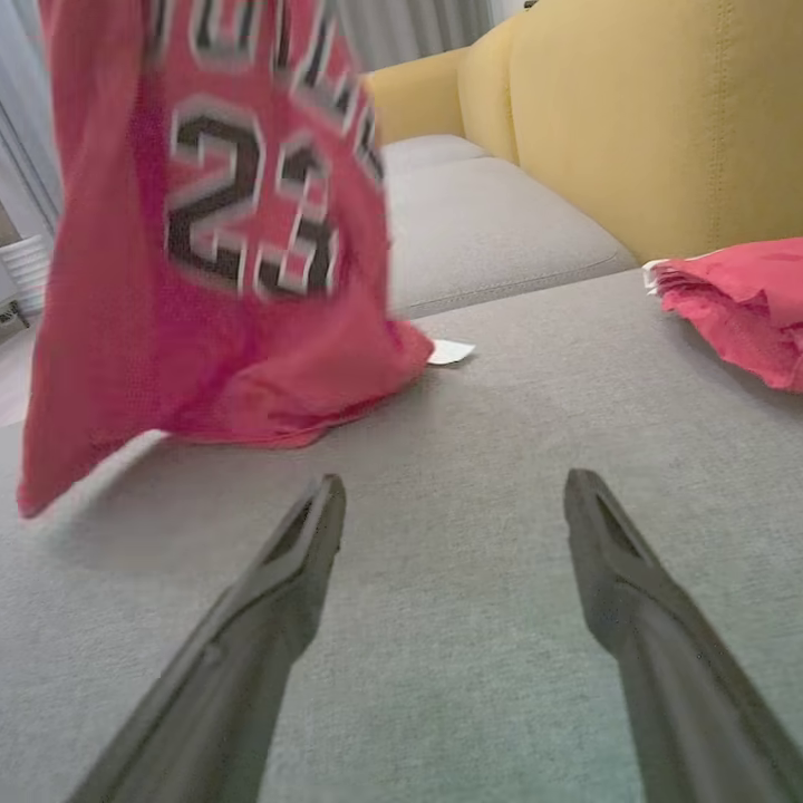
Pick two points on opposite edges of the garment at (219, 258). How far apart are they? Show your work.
True span ≈ 13.7 cm
Endpoints: (51, 258), (389, 258)
Span in the image = 389 - 51 = 338 px
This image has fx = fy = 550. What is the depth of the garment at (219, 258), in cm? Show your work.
Depth = focal length · true span / span in the image = 550 · 13.7 / 338 = 22.3 cm
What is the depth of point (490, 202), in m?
0.88
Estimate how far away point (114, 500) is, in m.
0.30
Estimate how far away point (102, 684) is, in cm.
20.2
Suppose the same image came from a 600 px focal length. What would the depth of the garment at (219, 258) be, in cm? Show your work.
Depth = focal length · true span / span in the image = 600 · 13.7 / 338 = 24.3 cm
